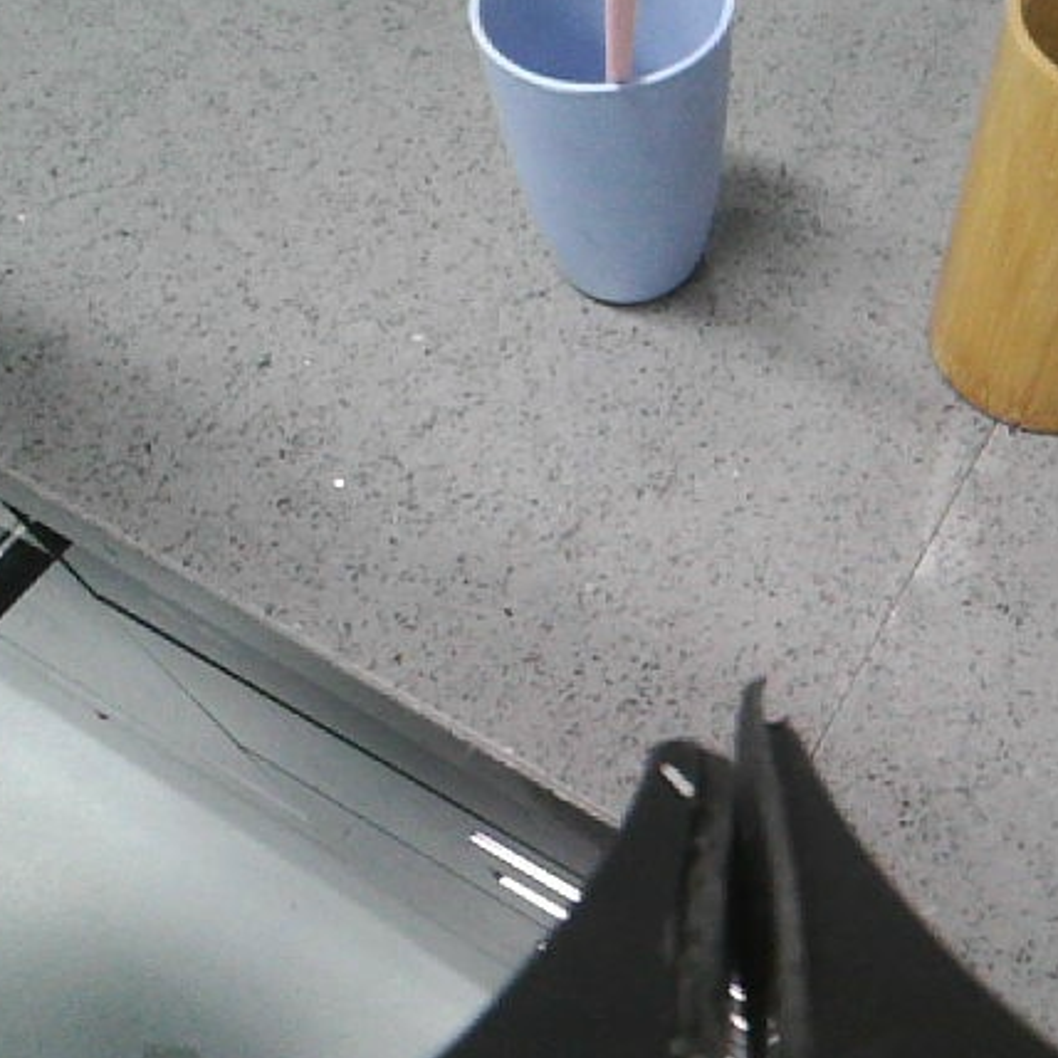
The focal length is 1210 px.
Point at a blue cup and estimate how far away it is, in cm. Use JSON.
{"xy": [619, 159], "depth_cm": 36.0}
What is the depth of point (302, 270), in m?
0.447
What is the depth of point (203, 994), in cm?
113.5
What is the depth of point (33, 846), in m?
1.209
